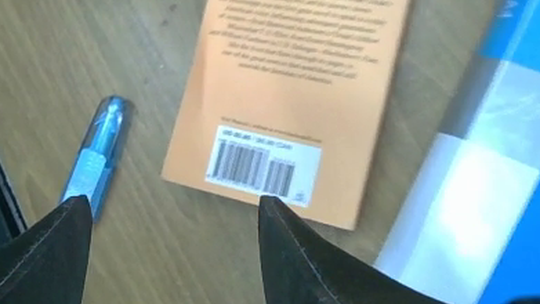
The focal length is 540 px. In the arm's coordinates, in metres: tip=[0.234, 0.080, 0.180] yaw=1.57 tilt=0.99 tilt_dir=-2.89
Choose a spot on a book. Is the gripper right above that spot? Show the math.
Book: at (281, 111)
Spot straight below the gripper: (290, 191)
Offset right in the picture: about 0.000 m
Offset up in the picture: about 0.044 m
Picture right, in the arm's axes = (cos(yaw), sin(yaw)) = (cos(1.57), sin(1.57)) = (0.001, 1.000)
Picture up, in the arm's axes = (-sin(yaw), cos(yaw)) = (-1.000, 0.001)
Move = offset right * picture right + offset up * picture up = 0.000 * (0.001, 1.000) + 0.044 * (-1.000, 0.001) = (-0.044, 0.000) m
Goal = tip + move = (0.234, 0.080) + (-0.044, 0.000) = (0.190, 0.080) m
Length of the move = sqrt((-0.044)^2 + 0.000^2) = 0.044 m
Lined up (within 0.02 m)? 0.044 >= 0.02, so no
